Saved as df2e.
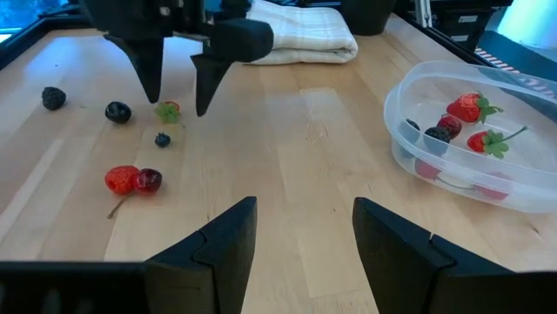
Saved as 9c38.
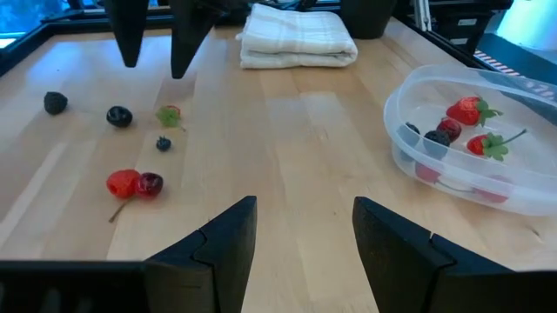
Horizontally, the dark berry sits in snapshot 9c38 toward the left.
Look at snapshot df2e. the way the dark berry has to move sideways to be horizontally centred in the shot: right.
